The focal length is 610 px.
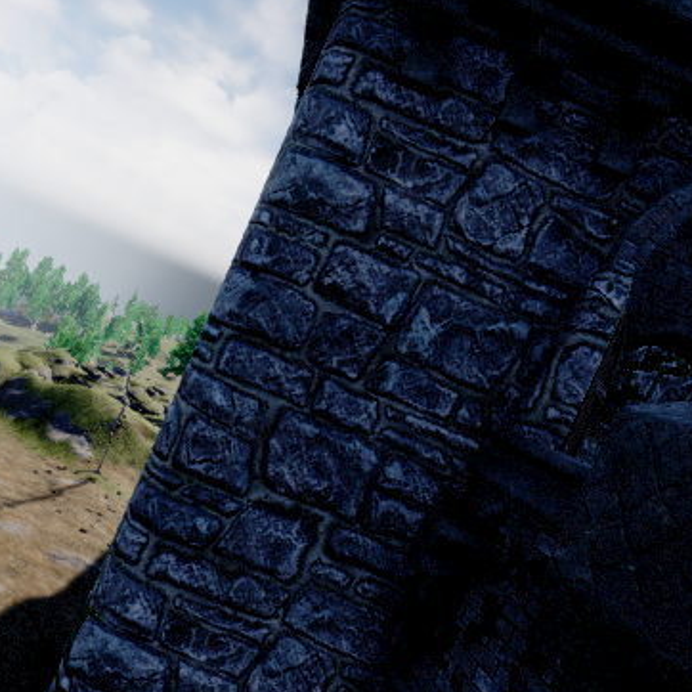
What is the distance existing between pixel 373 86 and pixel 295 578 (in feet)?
15.5

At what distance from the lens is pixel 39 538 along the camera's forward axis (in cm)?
2105

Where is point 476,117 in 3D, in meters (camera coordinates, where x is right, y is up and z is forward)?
(1.20, 2.15, 5.90)

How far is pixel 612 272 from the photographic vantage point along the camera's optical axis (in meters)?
6.02

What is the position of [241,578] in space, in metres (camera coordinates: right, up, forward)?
(-1.02, -2.24, 5.84)

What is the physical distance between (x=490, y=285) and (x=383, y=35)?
254cm

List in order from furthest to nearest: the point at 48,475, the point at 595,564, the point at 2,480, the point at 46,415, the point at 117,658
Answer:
1. the point at 46,415
2. the point at 48,475
3. the point at 2,480
4. the point at 117,658
5. the point at 595,564

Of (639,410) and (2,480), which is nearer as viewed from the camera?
(639,410)

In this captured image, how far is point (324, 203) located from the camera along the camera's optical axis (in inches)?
227

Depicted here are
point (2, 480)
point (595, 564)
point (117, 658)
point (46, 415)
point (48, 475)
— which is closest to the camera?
point (595, 564)

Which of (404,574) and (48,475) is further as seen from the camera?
(48,475)

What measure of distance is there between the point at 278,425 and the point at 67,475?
27964mm

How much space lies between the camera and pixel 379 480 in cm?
595

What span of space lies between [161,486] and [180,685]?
1952 mm

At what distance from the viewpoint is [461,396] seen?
6011mm

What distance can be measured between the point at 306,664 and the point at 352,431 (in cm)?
233

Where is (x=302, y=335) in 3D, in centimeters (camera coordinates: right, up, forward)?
(-43, 10, 580)

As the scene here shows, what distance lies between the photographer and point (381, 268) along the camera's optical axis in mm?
5856

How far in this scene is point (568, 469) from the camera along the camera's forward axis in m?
5.11

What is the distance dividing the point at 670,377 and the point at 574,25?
341 inches

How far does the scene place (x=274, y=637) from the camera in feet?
19.4

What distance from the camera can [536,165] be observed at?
19.7 feet
